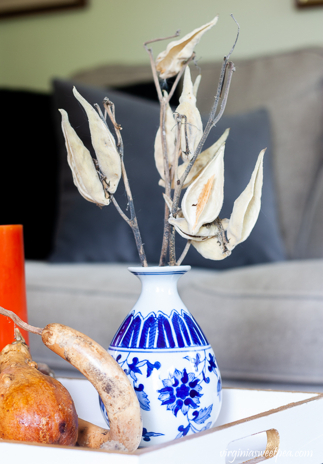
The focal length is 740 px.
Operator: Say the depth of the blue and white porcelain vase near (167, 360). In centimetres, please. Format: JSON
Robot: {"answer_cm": 62.4}
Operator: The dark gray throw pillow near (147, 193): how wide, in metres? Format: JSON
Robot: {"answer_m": 0.393}
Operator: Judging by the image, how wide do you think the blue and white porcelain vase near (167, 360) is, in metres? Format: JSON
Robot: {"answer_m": 0.105}
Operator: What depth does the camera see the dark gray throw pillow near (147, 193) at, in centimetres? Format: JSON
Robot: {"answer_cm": 134.8}
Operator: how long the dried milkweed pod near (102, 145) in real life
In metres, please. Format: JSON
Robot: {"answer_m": 0.094}
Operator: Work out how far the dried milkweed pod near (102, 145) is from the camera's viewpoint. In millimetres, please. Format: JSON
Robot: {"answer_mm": 633}
